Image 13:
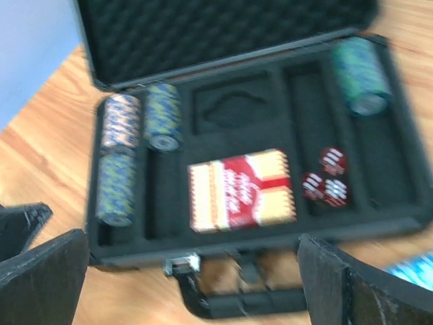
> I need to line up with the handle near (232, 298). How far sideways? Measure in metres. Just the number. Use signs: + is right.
+0.03
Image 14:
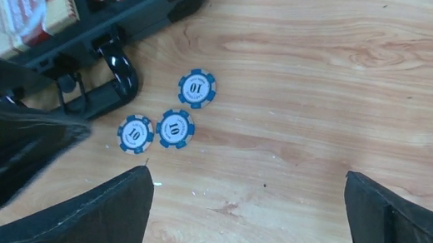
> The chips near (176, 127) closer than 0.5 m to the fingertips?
yep
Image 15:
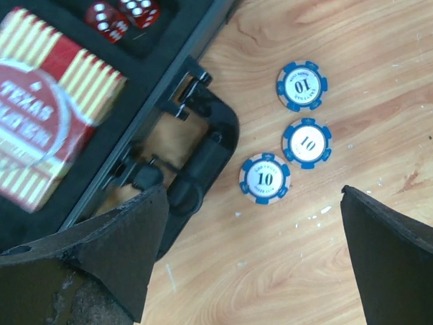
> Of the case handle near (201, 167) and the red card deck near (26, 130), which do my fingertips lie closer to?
case handle
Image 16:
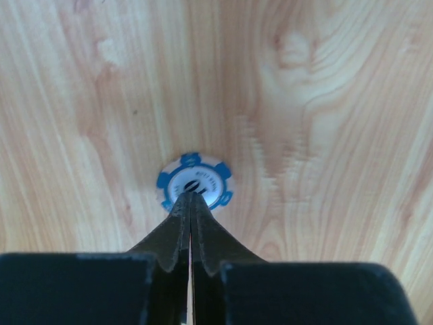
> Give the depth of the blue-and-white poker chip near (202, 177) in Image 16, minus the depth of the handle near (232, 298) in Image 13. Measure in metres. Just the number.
-0.19
